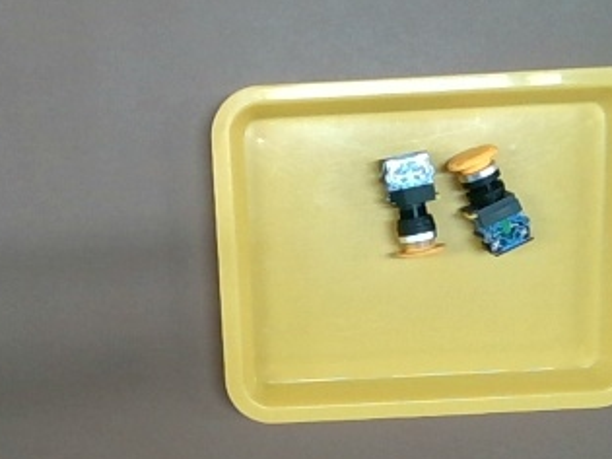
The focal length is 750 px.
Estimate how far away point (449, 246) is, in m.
0.602
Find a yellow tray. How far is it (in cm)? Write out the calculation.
Position in the image: (350, 331)
Opposite edges: (431, 79), (448, 413)
Apparent size = sqrt((448 - 431)^2 + (413 - 79)^2) = 334 px
Real size ≈ 26.0 cm
Depth = focal length * real size / apparent size = 750 * 26.0 / 334 = 58.4 cm
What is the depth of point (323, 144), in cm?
59.0
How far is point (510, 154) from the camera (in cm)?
58.8
